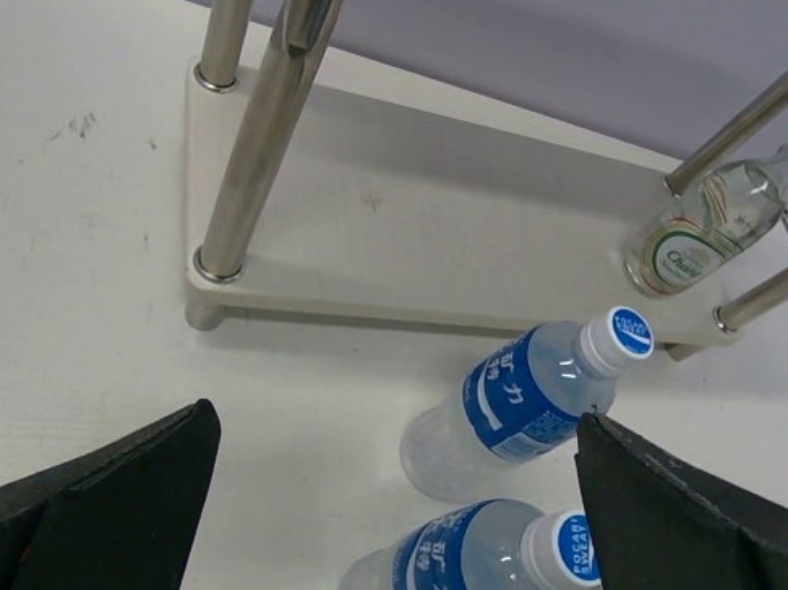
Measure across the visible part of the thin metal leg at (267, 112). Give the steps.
Physical size ≈ 2.2 cm
Edge pixels: (248, 106), (295, 122)
Apparent size = √((295 - 248)² + (122 - 106)²) = 50 px
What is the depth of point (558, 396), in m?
0.330
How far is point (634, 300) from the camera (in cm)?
55.0
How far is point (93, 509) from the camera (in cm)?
9.5
